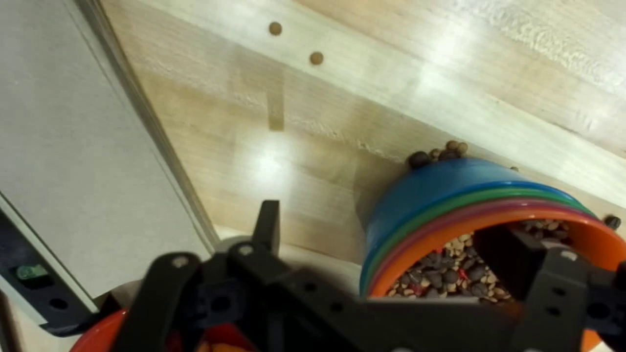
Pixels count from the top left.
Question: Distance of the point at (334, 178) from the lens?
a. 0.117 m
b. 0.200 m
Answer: b

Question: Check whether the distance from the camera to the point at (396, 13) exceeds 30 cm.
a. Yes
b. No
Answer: b

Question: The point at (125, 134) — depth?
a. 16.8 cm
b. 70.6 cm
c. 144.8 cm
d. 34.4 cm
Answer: a

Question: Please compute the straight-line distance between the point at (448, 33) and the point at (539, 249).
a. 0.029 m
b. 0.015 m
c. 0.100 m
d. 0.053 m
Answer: c

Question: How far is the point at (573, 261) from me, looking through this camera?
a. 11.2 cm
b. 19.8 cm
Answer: a

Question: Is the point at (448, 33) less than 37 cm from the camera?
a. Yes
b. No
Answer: a

